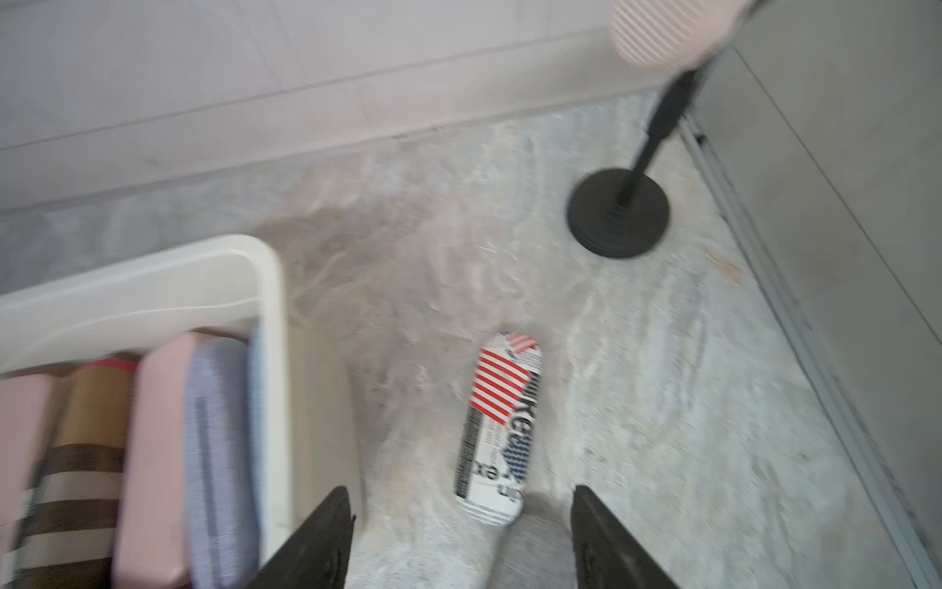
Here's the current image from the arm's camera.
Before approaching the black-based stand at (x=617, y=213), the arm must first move 18.2 cm right and 1.3 cm up.
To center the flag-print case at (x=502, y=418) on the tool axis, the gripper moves 3.9 cm right and 12.3 cm down.
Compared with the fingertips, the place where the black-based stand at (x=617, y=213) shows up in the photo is higher.
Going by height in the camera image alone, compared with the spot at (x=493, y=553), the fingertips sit higher.
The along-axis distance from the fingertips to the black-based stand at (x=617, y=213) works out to 32.5 cm.
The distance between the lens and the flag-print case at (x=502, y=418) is 29.5 cm.
